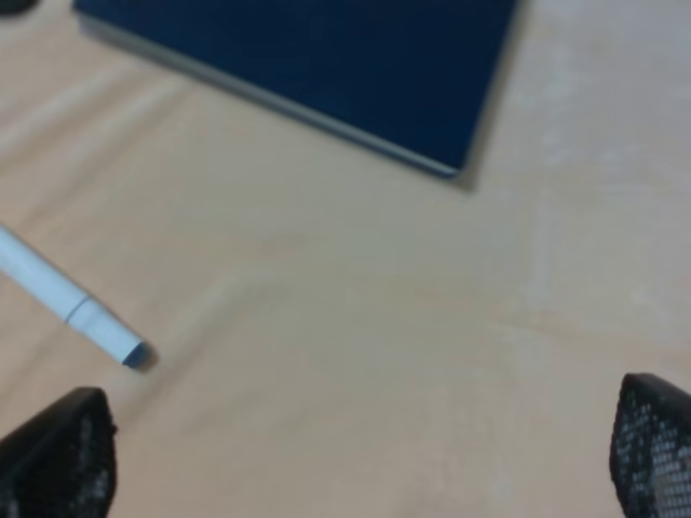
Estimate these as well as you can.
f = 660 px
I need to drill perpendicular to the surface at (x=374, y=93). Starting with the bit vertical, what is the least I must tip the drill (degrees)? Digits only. 0
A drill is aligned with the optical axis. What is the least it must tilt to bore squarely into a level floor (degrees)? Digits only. 16
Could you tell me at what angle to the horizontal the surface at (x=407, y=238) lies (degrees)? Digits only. 0
